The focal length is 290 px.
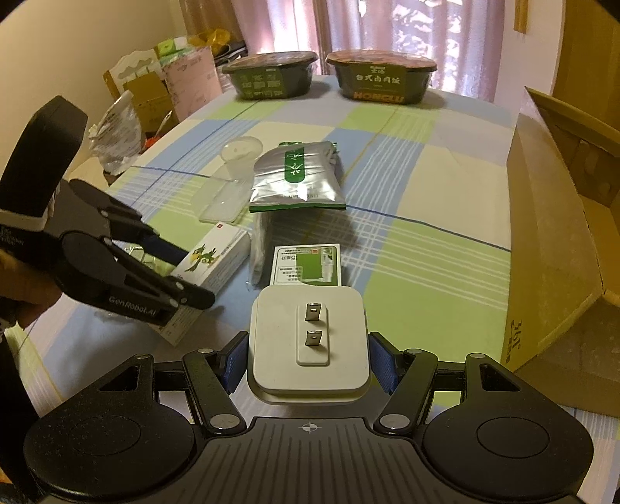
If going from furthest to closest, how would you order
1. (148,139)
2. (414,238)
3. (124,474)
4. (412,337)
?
(148,139) > (414,238) > (412,337) > (124,474)

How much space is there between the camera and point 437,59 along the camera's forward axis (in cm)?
103.5

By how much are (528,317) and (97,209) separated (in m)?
0.326

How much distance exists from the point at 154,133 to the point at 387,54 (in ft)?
3.512

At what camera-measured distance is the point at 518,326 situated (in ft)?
0.566

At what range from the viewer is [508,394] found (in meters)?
0.058

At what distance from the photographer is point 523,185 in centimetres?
23.3

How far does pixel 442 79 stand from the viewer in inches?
43.57

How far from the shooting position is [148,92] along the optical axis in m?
0.924

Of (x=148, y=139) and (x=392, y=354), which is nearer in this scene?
(x=392, y=354)

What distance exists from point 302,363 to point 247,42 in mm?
1810

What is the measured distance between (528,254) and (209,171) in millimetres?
408

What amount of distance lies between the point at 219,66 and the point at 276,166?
4.551 feet

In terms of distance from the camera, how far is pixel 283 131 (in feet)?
1.432

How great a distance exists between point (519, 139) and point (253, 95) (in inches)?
20.11

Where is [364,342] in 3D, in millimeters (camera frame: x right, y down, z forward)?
(23, 32, 121)

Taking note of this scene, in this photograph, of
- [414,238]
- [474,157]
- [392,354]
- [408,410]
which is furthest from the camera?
[474,157]

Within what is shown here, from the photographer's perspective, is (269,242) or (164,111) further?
(164,111)

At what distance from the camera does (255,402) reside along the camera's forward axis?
0.188 metres

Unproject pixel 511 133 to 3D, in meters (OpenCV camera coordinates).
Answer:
(0.367, -0.245, 0.392)

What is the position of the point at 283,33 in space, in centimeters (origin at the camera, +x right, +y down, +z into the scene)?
(-14.7, -125.3, 116.7)

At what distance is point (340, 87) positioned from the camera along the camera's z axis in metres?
0.493

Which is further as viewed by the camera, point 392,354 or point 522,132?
point 522,132
